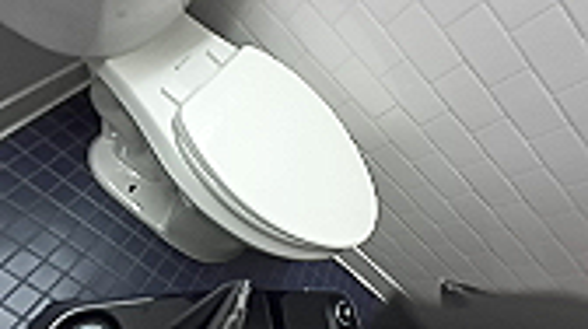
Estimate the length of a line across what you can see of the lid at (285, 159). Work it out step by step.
True size ≈ 41.0 cm
Endpoints: (210, 84), (361, 235)
Apparent size = √((361 - 210)² + (235 - 84)²) = 214 px
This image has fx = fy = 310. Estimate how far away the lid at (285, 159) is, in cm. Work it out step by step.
Distance from the camera = focal length · true size / apparent size = 310 · 41.0 / 214 = 59.4 cm
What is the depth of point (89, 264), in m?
0.76
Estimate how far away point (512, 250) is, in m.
0.84
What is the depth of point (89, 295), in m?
0.73
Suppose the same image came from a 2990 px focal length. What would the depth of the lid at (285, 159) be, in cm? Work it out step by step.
Distance from the camera = focal length · true size / apparent size = 2990 · 41.0 / 214 = 572.9 cm
